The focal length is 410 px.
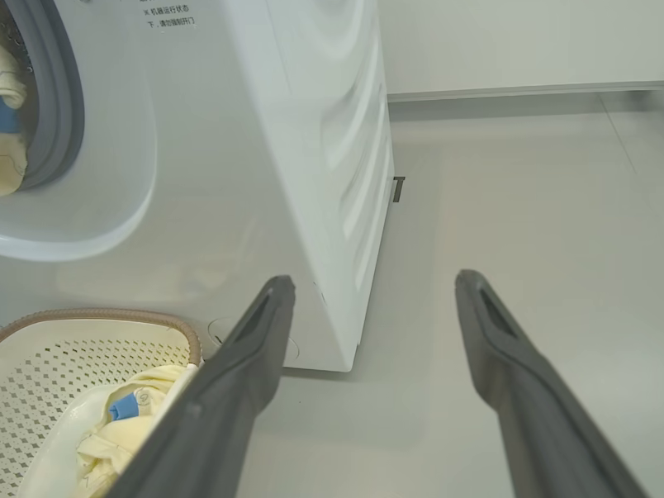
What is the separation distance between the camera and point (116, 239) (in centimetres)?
40.0

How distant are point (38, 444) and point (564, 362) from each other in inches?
26.38

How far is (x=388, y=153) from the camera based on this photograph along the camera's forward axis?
0.71 meters

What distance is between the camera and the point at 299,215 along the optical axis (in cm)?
32.3

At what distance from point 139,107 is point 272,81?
0.10 m

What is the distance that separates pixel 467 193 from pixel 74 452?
0.69 meters

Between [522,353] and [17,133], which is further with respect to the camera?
[17,133]

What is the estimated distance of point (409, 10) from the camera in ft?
2.24

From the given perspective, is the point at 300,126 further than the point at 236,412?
Yes

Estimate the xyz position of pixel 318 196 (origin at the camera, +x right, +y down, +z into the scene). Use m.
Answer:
(-0.011, -0.047, 0.362)

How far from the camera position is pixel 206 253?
377 millimetres

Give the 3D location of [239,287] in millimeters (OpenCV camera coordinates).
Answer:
(-88, 37, 408)

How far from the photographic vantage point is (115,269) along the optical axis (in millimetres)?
433

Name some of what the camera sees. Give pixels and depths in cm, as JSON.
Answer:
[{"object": "grey gasket", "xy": [60, 101], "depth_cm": 31.3}, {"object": "washing machine", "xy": [296, 101], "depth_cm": 30.6}]

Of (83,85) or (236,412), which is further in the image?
(83,85)

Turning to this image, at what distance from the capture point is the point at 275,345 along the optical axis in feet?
0.29

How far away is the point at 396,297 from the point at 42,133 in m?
0.44

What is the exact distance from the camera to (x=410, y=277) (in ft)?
1.98
